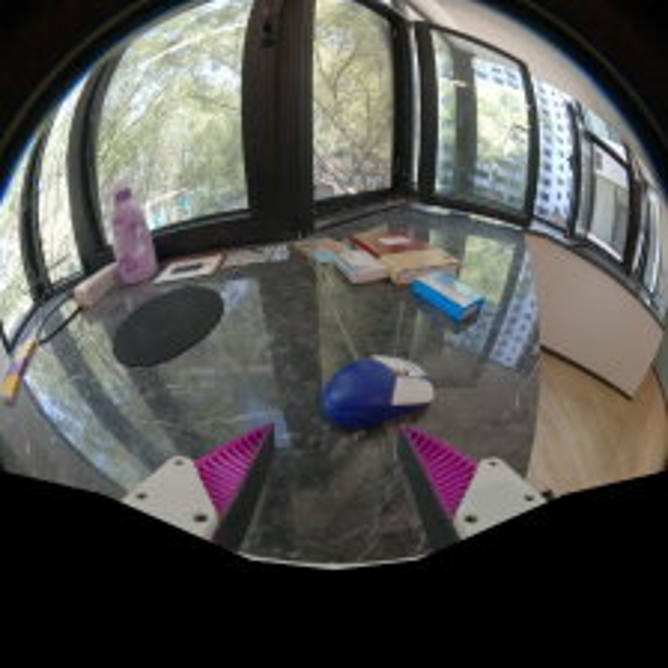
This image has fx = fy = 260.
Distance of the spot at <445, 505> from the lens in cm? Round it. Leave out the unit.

7

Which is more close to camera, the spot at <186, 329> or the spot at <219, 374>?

spot at <219, 374>

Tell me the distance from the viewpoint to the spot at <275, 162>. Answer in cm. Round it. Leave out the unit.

48

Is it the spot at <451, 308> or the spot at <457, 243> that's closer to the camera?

spot at <451, 308>

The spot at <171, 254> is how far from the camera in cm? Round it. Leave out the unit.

58

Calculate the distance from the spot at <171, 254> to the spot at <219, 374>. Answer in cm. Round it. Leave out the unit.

50

